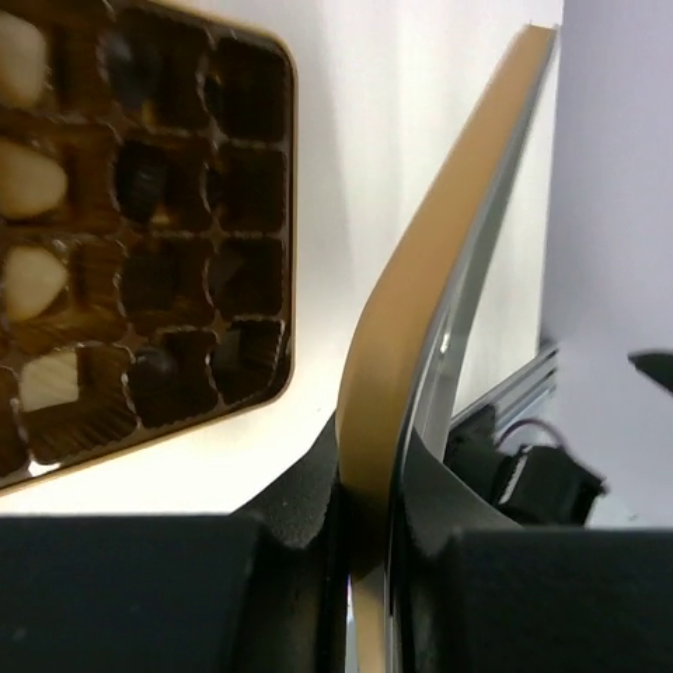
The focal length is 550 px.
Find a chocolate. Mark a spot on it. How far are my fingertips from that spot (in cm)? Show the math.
Where the fingertips would meet: pixel (367, 407), depth ≈ 14.9 cm
Chocolate: pixel (23, 182), depth ≈ 20.9 cm
Forward = object depth − fingertip depth = 20.9 − 14.9 = 6.0 cm
Right of the fingertips ≈ -13.3 cm
Down from the fingertips ≈ -7.9 cm
Straight-line distance = √(forward² + right² + down²) = √(6.0² + (-13.3)² + (-7.9)²) = 16.6 cm
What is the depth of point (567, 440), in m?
0.845
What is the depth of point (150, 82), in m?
0.229
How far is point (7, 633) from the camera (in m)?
0.030
